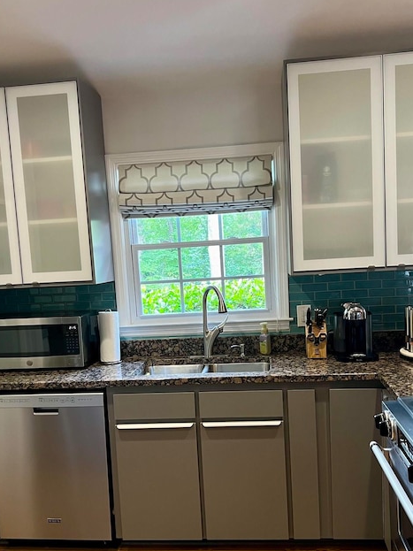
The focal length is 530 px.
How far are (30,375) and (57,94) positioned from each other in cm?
148

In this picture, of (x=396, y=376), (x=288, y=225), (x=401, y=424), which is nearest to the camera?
(x=401, y=424)

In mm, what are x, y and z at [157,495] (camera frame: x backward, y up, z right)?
(-2594, -1115, -246)

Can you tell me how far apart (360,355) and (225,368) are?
75 cm

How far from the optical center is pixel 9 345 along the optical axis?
2.85 m

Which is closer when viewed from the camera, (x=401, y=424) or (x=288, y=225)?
(x=401, y=424)

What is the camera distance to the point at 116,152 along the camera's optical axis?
3.21 metres

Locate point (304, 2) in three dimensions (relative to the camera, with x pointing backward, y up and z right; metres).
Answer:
(-2.32, 1.15, 0.42)

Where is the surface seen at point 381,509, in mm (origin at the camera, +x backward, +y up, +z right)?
(-2481, -1135, 848)

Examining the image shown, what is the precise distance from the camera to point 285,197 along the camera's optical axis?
120 inches

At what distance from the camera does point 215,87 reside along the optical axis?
124 inches

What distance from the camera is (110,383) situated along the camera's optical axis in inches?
102

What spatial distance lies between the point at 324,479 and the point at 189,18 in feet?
7.32

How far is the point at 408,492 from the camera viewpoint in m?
1.62

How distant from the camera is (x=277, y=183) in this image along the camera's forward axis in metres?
3.11

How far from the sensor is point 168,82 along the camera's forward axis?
3.09 metres

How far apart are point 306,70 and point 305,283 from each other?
3.75ft

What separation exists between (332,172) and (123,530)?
2.12m

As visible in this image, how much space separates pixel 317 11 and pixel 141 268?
1679 millimetres

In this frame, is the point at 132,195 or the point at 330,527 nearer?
the point at 330,527

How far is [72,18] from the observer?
234 centimetres

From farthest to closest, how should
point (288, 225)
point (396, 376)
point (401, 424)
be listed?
point (288, 225) > point (396, 376) > point (401, 424)
